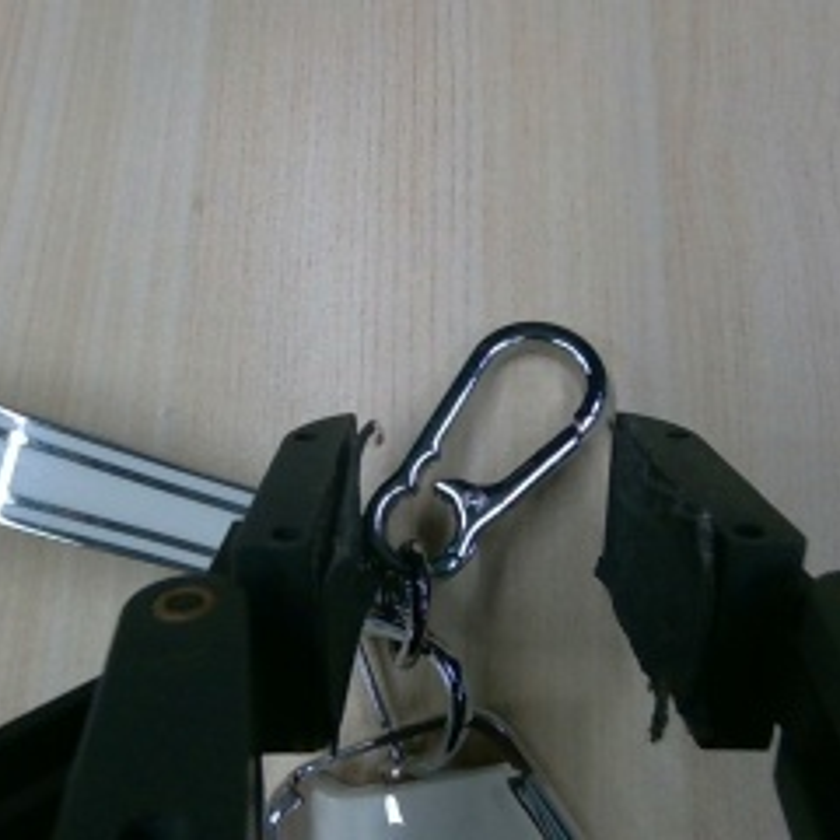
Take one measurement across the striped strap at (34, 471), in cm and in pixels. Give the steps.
Actual size ≈ 1.5 cm
Opposite edges: (18, 526), (49, 425)
Size in the image = √((49 - 18)² + (526 - 425)²) = 106 px
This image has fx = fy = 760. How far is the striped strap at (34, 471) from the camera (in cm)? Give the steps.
Depth = focal length × actual size / size in the image = 760 × 1.5 / 106 = 10.8 cm
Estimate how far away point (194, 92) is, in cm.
14.1
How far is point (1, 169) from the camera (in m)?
0.144
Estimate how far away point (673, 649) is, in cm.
7.7
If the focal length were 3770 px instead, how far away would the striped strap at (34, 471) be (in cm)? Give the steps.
Depth = focal length × actual size / size in the image = 3770 × 1.5 / 106 = 53.3 cm
